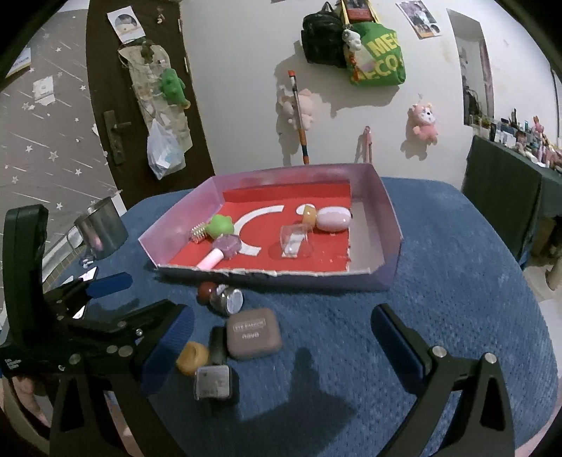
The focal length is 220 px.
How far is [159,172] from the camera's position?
866 millimetres

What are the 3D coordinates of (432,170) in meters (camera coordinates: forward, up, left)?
(1.092, 0.482, -0.989)

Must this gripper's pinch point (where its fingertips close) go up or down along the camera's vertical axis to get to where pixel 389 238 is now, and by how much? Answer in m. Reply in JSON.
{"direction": "up", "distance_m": 0.042}

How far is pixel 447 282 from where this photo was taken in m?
0.190

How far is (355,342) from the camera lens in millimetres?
167

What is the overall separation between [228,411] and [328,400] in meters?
0.081

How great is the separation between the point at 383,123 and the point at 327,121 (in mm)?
339

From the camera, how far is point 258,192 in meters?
0.406

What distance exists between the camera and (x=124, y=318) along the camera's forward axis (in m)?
0.109

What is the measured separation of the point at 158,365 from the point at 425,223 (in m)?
0.361

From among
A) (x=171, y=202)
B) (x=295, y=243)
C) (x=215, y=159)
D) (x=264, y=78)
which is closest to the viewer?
(x=295, y=243)

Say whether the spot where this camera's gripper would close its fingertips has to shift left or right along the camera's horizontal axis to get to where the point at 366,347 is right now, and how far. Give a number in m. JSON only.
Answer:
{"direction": "right", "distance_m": 0.072}

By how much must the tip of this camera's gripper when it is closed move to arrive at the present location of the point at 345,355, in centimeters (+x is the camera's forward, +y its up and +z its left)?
(3.1, -5.8, -5.3)

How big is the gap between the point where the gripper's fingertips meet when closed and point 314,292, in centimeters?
10.0

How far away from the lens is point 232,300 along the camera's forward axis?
8.20 inches

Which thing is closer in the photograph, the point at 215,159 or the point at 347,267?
the point at 347,267

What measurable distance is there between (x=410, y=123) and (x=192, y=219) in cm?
129.5

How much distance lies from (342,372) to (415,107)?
4.399ft

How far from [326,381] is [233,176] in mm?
378

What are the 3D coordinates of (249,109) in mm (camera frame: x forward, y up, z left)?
(1150, 842, 199)

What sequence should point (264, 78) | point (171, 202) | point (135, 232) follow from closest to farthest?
point (135, 232), point (171, 202), point (264, 78)

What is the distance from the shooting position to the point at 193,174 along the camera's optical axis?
48.49 inches

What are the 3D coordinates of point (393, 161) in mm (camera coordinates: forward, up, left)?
(1146, 517, -704)

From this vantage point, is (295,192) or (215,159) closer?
(295,192)

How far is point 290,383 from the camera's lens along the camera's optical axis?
149 millimetres

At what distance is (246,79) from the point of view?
1.022 m
